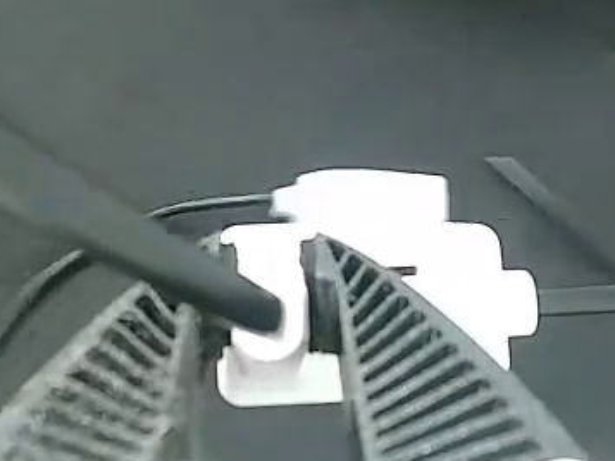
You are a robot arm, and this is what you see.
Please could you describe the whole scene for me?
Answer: A gripper with grey, ribbed fingers reaches in from the bottom of the photo around a white plug-like piece. Beside it is a cluster of bright white, overexposed shapes that look like plugs or connectors, with dark cables running off to the left and right. Everything is set against a plain dark grey surface.
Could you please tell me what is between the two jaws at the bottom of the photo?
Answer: A white plug-like piece with a thick dark cable coming out of it is between the two jaws.
Report the depth value at point (121, 281). Round it.
Answer: About 11 in
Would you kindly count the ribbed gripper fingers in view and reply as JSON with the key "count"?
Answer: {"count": 2}
depth from camera for the spot at pixel (266, 365)
Round it.
Answer: About 5 in
